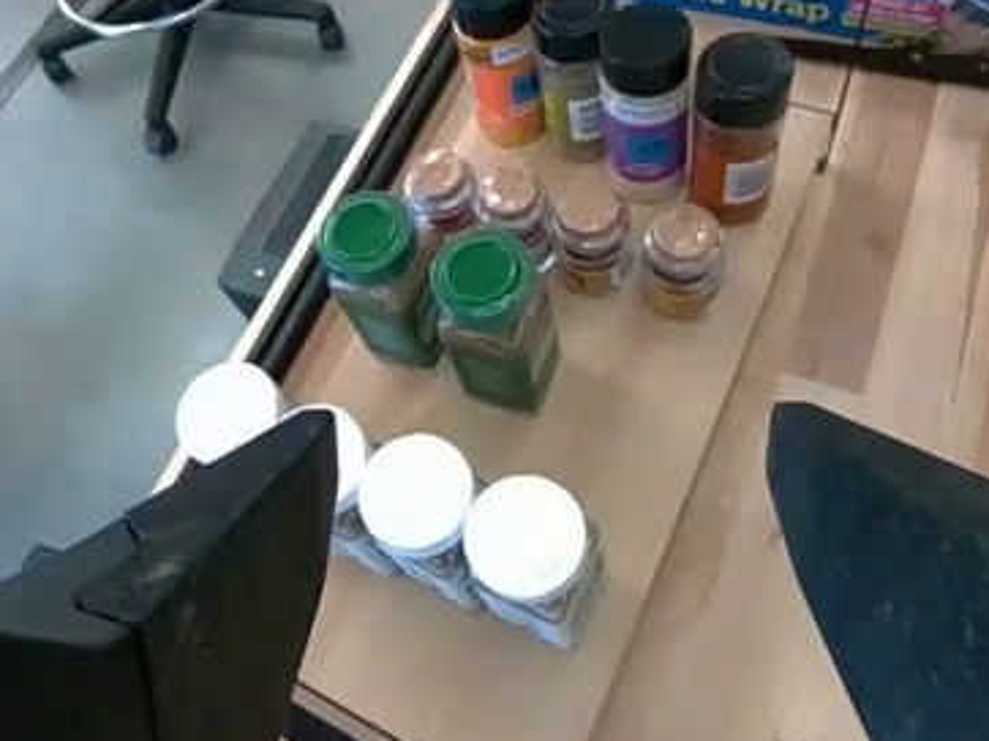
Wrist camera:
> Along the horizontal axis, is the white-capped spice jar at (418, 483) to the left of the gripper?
yes
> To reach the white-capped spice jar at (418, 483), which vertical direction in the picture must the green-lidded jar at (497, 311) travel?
down
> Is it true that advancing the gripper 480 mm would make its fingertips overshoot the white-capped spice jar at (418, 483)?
yes
